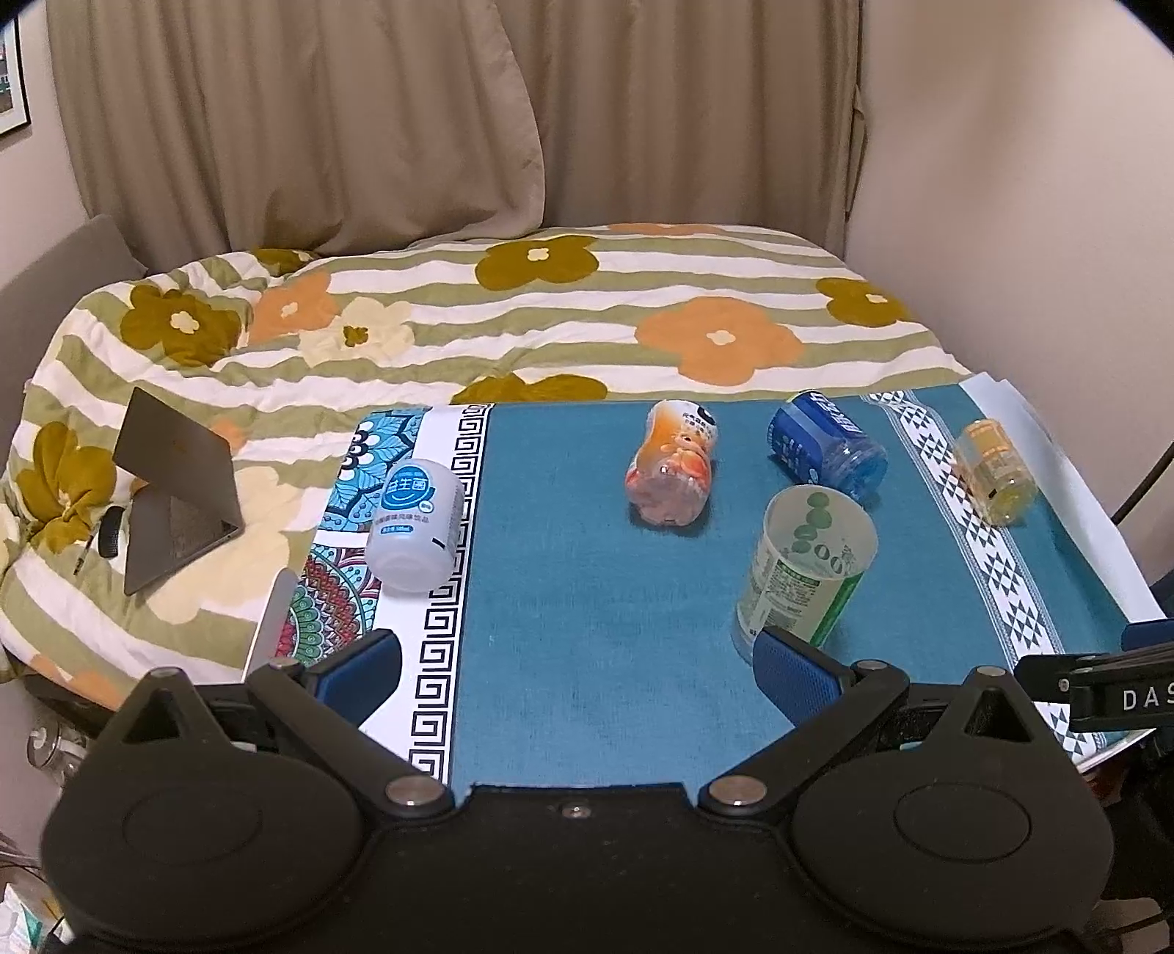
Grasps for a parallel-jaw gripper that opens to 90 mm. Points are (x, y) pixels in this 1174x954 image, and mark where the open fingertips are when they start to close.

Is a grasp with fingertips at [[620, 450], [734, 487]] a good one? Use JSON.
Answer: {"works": true}

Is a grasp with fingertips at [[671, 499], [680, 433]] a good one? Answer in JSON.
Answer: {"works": false, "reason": "too_narrow"}

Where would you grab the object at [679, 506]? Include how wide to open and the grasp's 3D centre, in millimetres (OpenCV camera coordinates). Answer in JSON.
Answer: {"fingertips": [[629, 454], [723, 475]], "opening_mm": 71, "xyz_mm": [73, -33, 398]}

